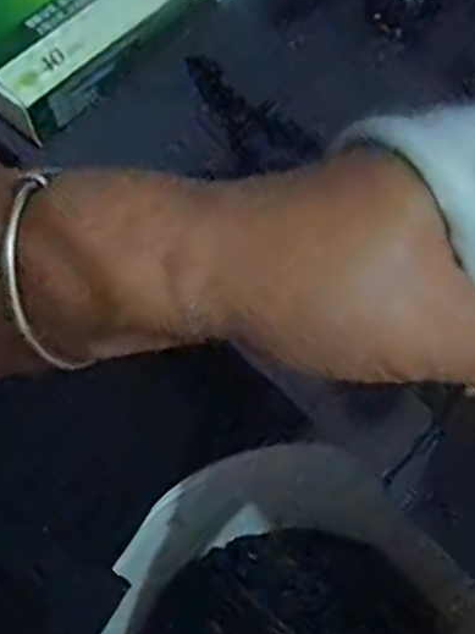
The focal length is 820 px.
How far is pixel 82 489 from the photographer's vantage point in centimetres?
47.8

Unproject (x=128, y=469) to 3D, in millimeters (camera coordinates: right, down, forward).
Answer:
(-65, 91, 492)

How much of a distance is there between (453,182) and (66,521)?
34.3 cm

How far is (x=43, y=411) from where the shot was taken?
475 mm

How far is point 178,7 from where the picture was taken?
0.365m

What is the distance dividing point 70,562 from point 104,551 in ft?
0.067

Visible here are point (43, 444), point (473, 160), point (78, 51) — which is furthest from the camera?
point (43, 444)

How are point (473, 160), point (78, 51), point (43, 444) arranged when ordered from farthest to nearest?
point (43, 444)
point (78, 51)
point (473, 160)

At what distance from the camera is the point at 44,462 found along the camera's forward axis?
0.471 meters

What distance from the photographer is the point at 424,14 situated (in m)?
0.368

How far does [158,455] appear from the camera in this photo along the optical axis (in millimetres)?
498

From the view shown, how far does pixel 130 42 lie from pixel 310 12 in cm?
9.4

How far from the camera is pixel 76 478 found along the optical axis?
47.8 cm

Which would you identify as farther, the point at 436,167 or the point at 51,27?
the point at 51,27

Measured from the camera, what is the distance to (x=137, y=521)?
1.610 ft

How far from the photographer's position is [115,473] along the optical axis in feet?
1.602

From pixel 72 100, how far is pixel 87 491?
0.765ft

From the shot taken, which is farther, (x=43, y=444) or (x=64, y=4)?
(x=43, y=444)

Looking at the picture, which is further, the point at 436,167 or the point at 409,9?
the point at 409,9

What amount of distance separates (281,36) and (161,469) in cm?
25.7

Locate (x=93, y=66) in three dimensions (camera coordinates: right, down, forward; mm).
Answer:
(-60, -105, 345)

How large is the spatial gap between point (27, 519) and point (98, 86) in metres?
0.243

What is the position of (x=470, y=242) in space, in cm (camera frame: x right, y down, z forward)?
(5.7, -1.8, 20.0)
